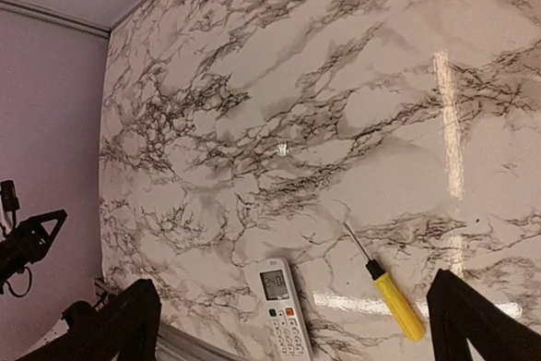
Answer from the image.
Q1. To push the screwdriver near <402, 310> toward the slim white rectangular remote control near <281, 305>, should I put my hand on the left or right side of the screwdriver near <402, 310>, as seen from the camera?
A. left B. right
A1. B

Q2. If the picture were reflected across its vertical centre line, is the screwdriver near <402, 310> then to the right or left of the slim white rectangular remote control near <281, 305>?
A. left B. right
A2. A

